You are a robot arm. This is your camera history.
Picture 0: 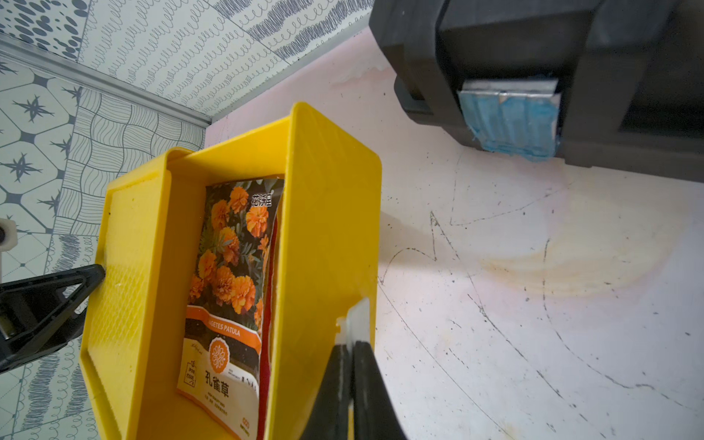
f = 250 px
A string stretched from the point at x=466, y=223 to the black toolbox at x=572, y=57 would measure 17.1 centimeters.
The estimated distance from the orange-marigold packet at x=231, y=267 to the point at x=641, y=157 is 27.7 centimeters.
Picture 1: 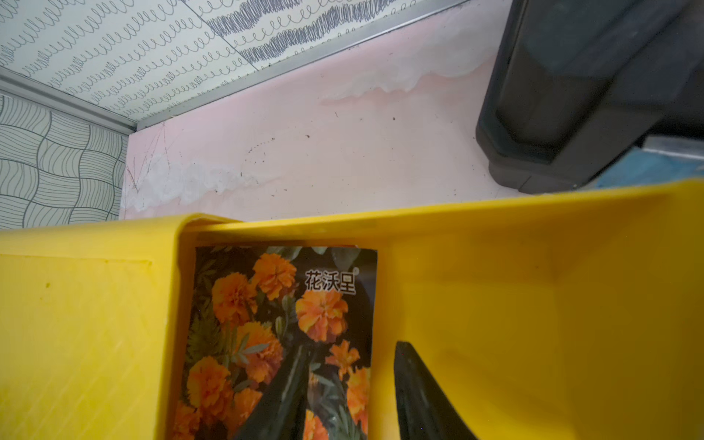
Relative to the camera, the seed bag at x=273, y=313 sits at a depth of 12.1 centimeters.
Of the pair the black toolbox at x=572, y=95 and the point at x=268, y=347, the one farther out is the point at x=268, y=347.
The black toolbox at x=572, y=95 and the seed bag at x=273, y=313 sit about 15.2 centimeters from each other.
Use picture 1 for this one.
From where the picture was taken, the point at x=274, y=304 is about 12.2 centimeters away.
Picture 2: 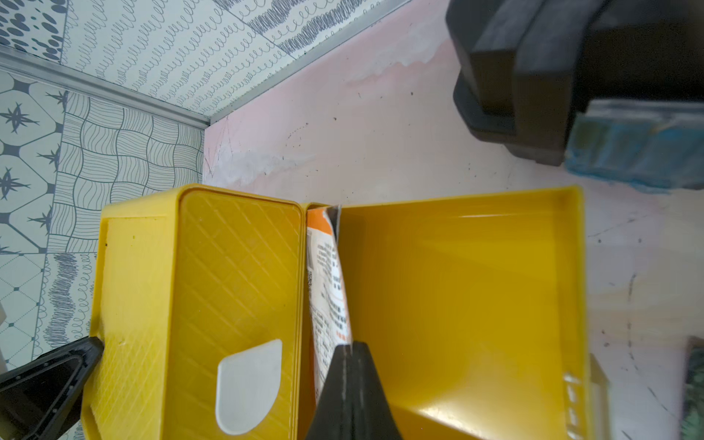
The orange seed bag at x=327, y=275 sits 12.4 centimeters from the camera.
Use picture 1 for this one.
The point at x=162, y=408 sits 6.9 centimeters from the camera.
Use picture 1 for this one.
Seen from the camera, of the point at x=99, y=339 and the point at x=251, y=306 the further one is the point at x=251, y=306.
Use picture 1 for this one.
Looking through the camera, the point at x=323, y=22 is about 33.4 centimeters away.
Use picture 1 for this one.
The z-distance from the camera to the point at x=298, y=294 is 11.8 centimeters.
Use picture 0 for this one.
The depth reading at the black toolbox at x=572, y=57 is 9.6 centimeters.
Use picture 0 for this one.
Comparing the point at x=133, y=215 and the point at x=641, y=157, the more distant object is the point at x=133, y=215.
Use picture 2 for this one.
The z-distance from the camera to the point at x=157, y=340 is 11.8 centimeters.
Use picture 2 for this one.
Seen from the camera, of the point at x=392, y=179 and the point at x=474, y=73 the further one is the point at x=392, y=179.
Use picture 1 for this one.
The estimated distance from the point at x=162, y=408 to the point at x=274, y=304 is 5.5 centimeters.
